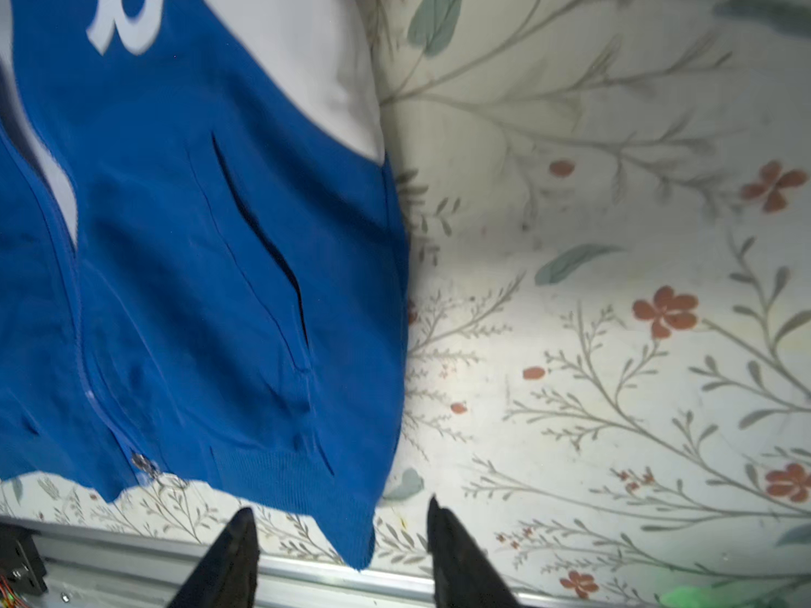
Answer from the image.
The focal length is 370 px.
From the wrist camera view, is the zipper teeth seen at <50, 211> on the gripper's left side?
Yes

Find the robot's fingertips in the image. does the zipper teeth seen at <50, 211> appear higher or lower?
The zipper teeth seen at <50, 211> is higher in the image.

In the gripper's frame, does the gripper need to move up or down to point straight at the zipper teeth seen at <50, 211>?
Shift up.

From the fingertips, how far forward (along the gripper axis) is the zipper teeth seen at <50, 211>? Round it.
Estimated 15 centimeters.

